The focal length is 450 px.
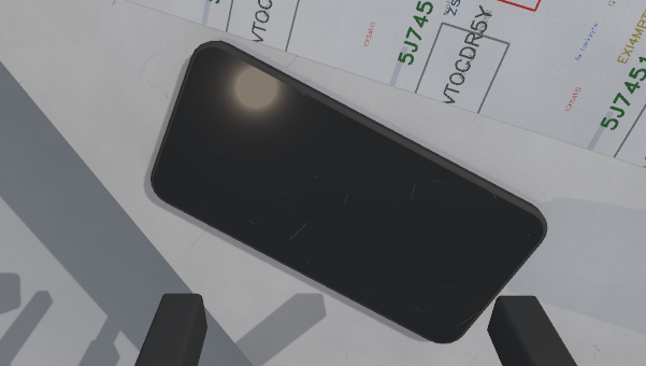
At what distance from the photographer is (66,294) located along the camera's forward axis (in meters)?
0.507

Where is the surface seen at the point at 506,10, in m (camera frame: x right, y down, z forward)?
(0.062, -0.058, 0.156)

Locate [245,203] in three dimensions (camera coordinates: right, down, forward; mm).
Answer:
(-33, 9, 187)

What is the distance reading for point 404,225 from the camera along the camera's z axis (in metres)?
0.180

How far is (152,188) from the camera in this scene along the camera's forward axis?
0.658ft

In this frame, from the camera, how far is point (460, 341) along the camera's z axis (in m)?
0.204

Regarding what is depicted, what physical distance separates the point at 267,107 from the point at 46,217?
49.3cm

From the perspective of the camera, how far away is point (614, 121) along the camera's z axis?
0.163 meters

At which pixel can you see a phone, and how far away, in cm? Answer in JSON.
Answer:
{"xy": [340, 195], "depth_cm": 17.9}

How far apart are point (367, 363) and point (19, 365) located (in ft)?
1.298

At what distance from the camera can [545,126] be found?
0.548 ft

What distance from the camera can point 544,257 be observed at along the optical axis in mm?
184

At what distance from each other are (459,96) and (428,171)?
0.030 meters

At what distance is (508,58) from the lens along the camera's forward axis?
16.1 cm
